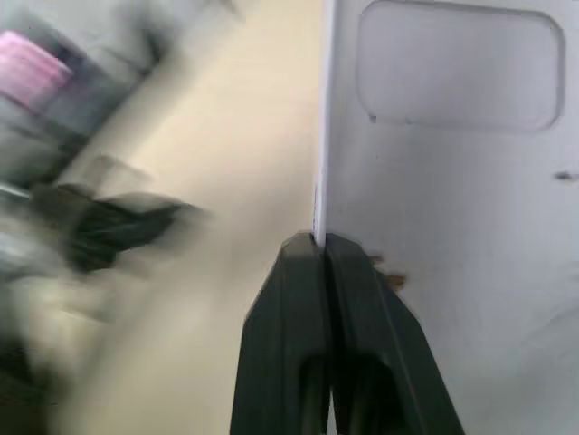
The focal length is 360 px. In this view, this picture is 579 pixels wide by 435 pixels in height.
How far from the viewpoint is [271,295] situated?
2.66 inches

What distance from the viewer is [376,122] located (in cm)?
12.2

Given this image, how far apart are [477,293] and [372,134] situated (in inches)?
2.47

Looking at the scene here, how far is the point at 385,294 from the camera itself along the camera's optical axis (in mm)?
68

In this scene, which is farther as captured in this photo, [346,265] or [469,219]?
[469,219]

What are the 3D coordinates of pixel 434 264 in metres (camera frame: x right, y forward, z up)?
(0.049, 0.116, -0.015)

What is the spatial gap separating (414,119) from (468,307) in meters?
0.07

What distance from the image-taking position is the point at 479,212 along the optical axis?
0.401 ft

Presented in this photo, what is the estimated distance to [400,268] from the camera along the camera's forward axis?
114mm

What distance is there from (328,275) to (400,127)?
7.3 cm

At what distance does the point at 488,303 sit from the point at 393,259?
0.115ft

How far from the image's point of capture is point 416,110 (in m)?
0.13

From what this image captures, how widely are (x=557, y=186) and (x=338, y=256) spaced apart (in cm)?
10.5

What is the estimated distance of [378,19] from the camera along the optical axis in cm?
12.9

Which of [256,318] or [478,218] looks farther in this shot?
[478,218]

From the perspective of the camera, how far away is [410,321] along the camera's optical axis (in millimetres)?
64

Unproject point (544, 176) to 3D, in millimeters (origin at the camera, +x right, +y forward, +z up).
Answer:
(96, 130, 15)

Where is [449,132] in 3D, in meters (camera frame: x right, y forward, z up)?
(0.060, 0.129, 0.031)

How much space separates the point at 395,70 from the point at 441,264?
0.229 feet

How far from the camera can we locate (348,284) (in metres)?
0.07
